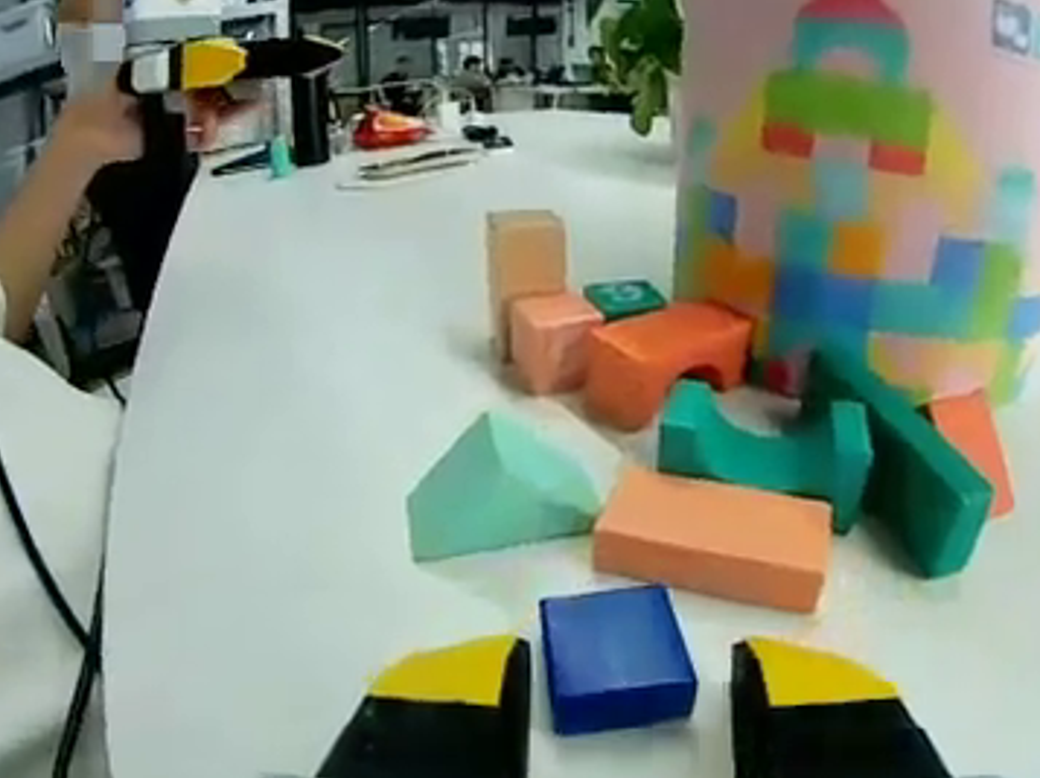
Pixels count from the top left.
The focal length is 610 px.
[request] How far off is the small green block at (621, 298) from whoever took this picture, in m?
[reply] 0.251
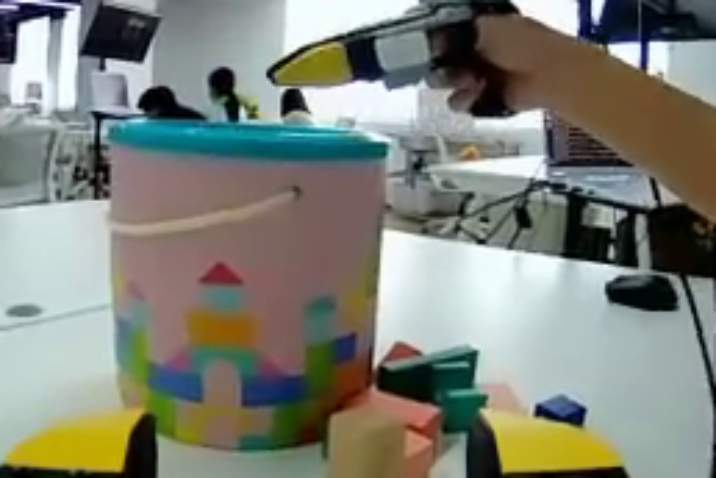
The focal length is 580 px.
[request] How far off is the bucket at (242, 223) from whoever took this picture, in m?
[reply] 0.329
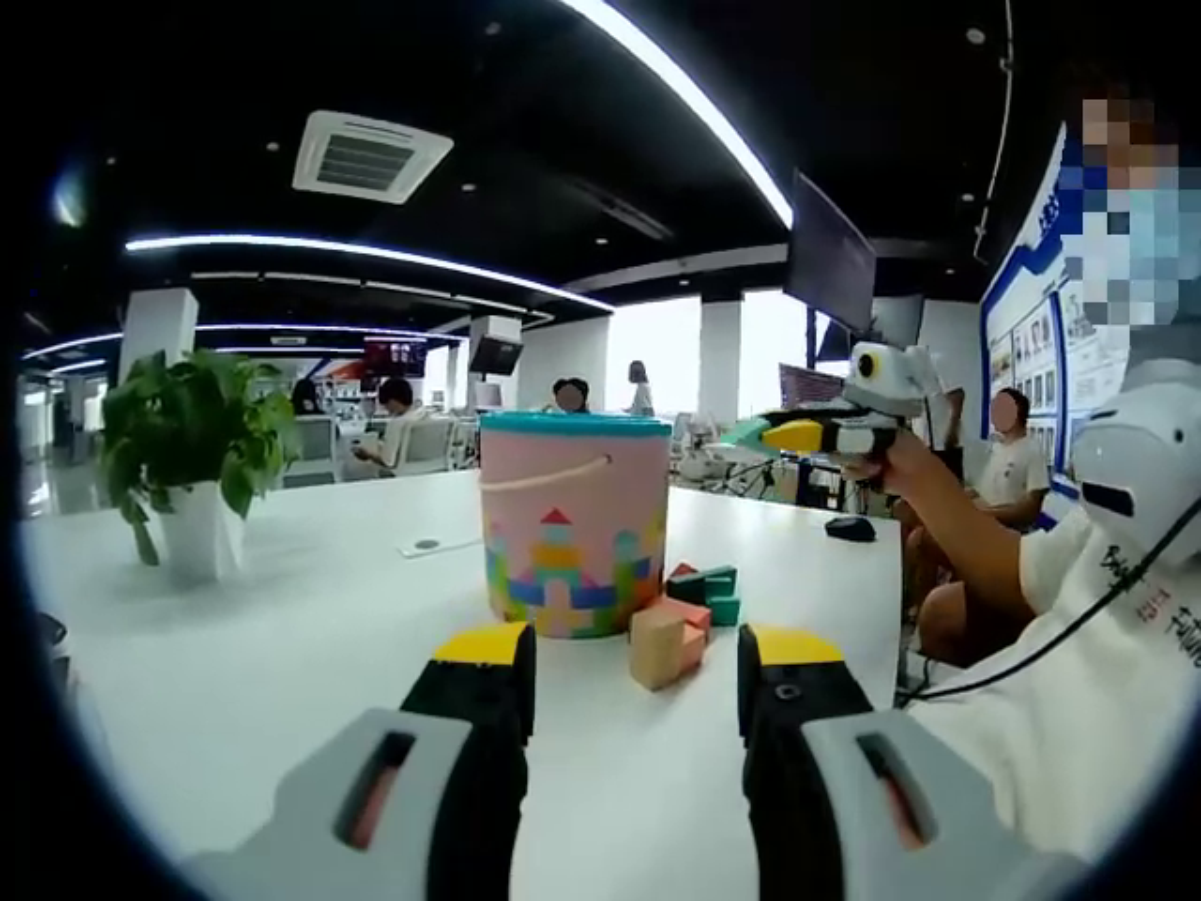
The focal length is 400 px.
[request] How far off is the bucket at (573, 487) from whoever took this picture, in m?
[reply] 0.320
